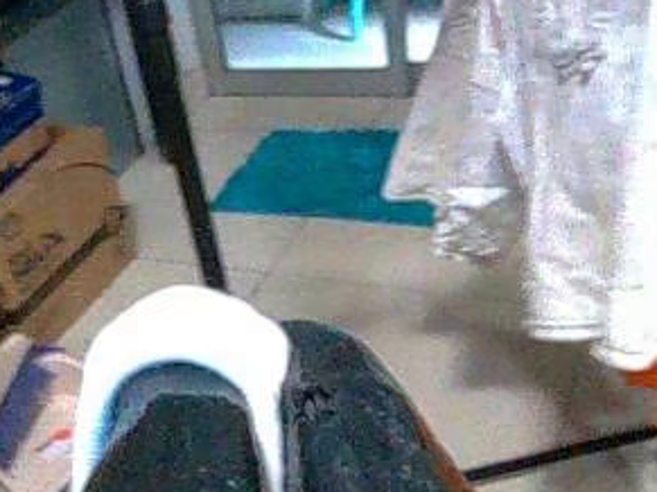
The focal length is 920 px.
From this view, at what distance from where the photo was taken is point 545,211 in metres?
0.827

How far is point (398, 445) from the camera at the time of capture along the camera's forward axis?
74mm

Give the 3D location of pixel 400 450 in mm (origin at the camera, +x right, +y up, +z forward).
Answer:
(5, -16, 73)

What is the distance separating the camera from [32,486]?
1241 mm

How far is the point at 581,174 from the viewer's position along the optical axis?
0.792 meters

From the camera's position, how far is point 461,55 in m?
0.894

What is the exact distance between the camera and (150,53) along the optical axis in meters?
0.744

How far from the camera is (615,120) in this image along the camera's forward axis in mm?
758

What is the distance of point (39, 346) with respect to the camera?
53.70 inches

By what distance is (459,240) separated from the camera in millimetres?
916
